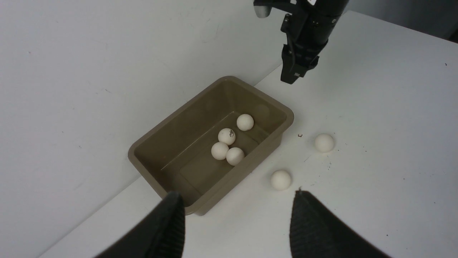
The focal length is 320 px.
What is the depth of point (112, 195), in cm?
72.7
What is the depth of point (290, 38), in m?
0.46
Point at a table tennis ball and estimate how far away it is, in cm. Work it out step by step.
Location: (226, 135)
Endpoints: (218, 132), (235, 139)
Size in the image = √((235 - 218)² + (139 - 132)²) = 18 px
Actual size ≈ 4.0 cm
Distance from the camera = focal length × actual size / size in the image = 320 × 4.0 / 18 = 71.1 cm
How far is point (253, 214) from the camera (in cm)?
62.5
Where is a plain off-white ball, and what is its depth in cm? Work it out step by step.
Location: (323, 140)
Endpoints: (315, 143), (334, 143)
Size in the image = 334 - 315 = 19 px
Actual size ≈ 3.8 cm
Distance from the camera = focal length × actual size / size in the image = 320 × 3.8 / 19 = 64.0 cm
